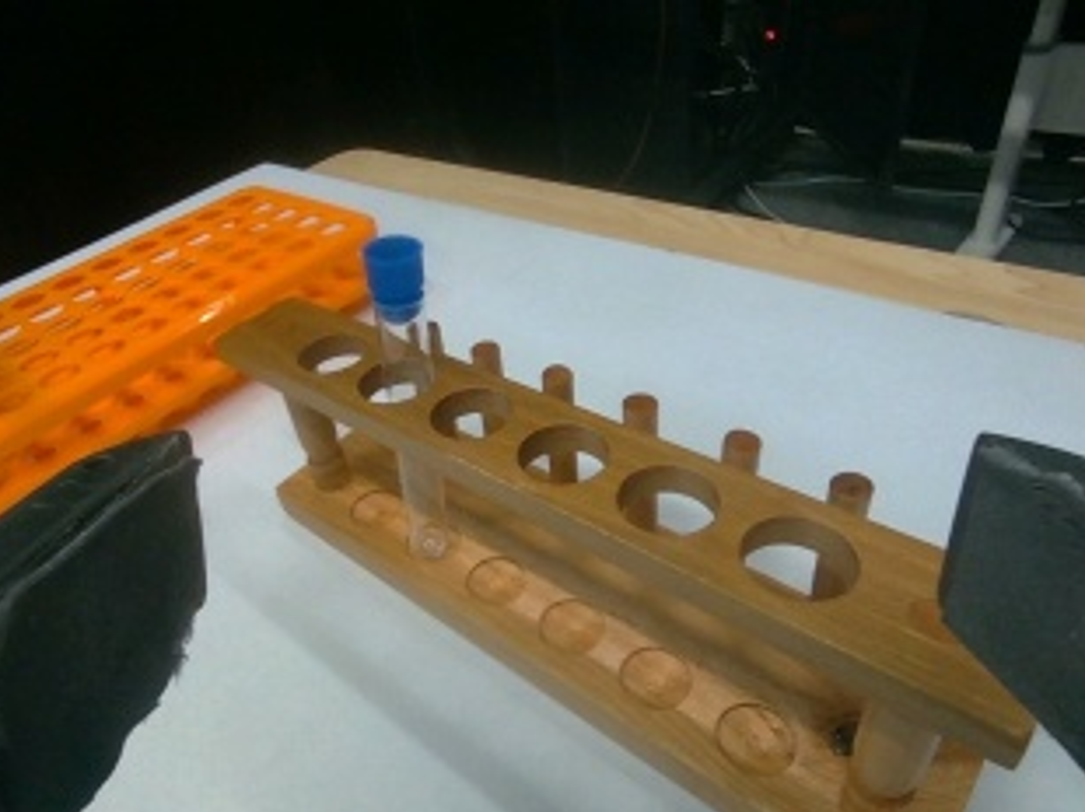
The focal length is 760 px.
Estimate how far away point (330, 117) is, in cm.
150.9
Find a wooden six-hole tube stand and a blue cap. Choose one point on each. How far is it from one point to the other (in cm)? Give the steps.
Wooden six-hole tube stand: at (799, 694), depth ≈ 20.4 cm
Blue cap: at (393, 253), depth ≈ 19.9 cm
Gap across the image ≈ 16.0 cm
Depth gap = 20.4 - 19.9 = 0.5 cm
Straight-line distance = √(gap across the image² + depth gap²) = √(16.0² + 0.5²) = 16.0 cm
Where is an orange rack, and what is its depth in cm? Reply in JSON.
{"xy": [82, 365], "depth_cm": 33.2}
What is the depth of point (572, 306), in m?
0.406
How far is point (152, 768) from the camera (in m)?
0.230
